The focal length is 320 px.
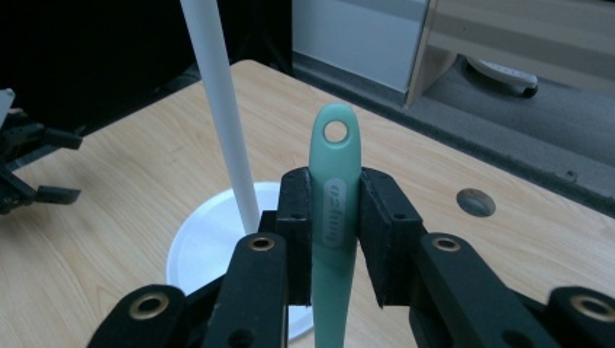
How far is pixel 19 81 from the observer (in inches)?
44.32

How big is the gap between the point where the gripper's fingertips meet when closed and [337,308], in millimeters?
56

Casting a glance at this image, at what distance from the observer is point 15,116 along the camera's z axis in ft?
1.26

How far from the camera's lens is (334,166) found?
9.7cm

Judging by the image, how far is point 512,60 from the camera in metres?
1.18

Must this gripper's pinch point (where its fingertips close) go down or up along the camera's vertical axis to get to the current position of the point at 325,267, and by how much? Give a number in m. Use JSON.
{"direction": "down", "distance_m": 0.027}

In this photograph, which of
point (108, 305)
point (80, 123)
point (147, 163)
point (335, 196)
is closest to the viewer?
point (335, 196)

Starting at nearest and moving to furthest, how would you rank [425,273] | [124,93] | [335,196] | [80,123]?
[425,273]
[335,196]
[80,123]
[124,93]

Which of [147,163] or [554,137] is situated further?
[554,137]

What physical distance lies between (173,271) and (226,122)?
21.0 centimetres

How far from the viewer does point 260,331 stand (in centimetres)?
4.7

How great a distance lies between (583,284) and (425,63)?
131.6cm

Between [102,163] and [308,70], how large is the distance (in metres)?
1.50

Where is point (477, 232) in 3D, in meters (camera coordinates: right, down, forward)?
(0.210, 0.071, 0.383)

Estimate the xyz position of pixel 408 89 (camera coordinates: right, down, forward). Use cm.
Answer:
(48.8, -41.0, 150.2)

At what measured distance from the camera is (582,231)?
38.3 centimetres

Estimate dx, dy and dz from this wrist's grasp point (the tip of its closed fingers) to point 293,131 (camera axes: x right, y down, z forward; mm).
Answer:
(-30, -81, 411)

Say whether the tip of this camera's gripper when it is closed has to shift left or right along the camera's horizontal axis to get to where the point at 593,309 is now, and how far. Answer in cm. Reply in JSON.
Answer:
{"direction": "right", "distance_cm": 4.1}

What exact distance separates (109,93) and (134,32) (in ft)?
0.96

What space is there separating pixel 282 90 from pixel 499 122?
1.29 meters

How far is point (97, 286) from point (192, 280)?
0.352 ft

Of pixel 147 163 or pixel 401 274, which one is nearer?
pixel 401 274

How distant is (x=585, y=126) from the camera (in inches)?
56.52

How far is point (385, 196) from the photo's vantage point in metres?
0.09

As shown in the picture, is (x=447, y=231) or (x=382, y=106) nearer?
(x=447, y=231)

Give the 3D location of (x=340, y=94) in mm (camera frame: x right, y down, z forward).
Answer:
(181, -426, 1680)

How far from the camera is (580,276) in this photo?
343 mm
